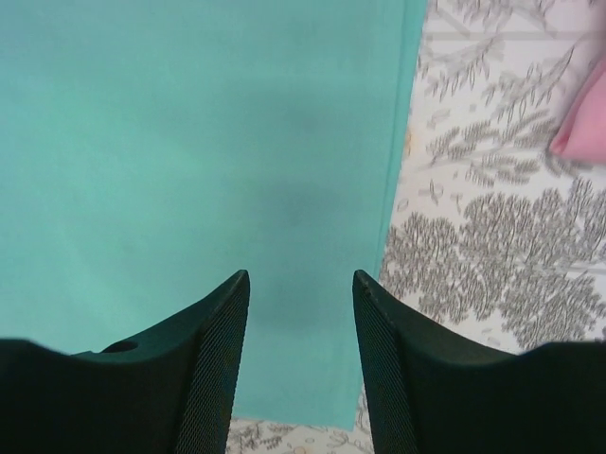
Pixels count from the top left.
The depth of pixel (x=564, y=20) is 173 millimetres.
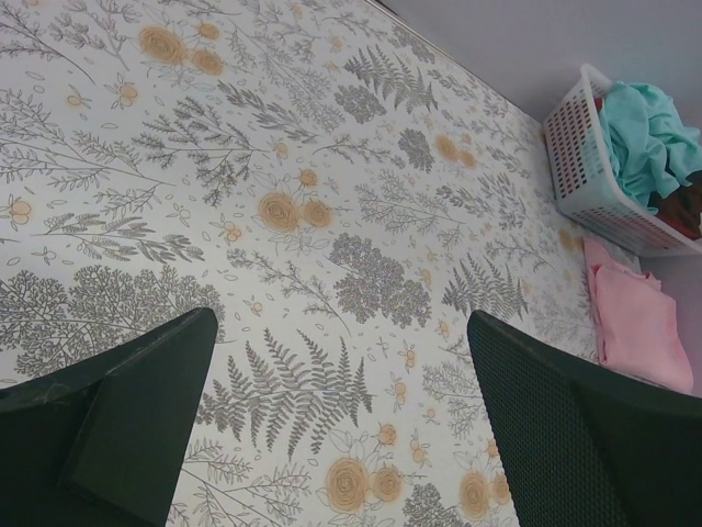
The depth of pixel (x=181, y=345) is 121 millimetres.
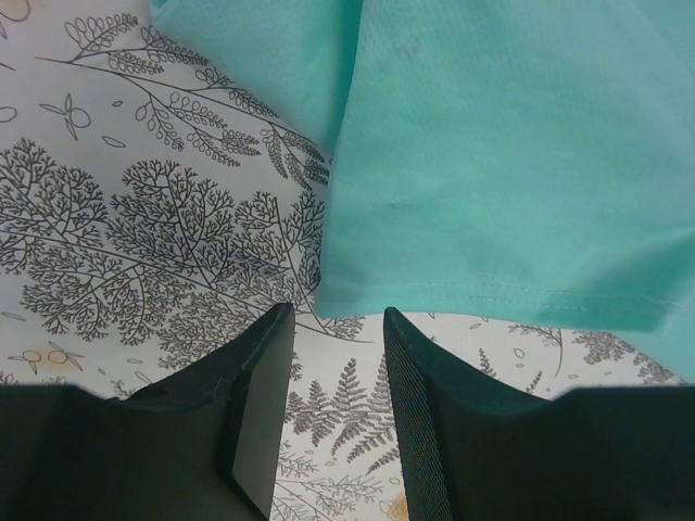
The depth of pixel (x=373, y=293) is 170 millimetres.
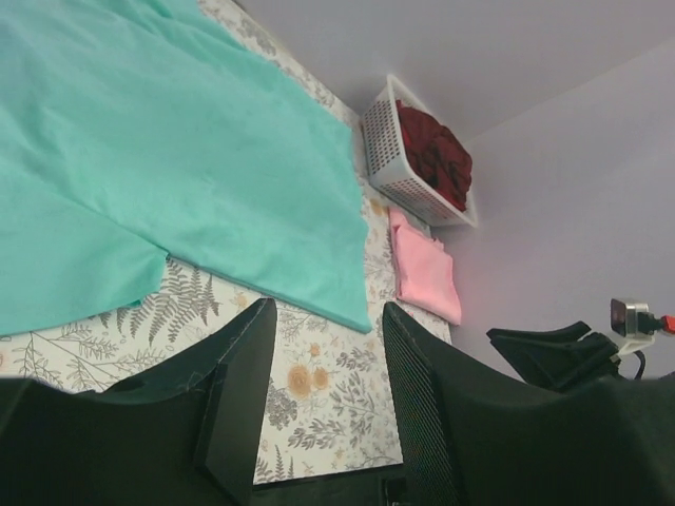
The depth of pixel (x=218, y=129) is 548 millimetres.
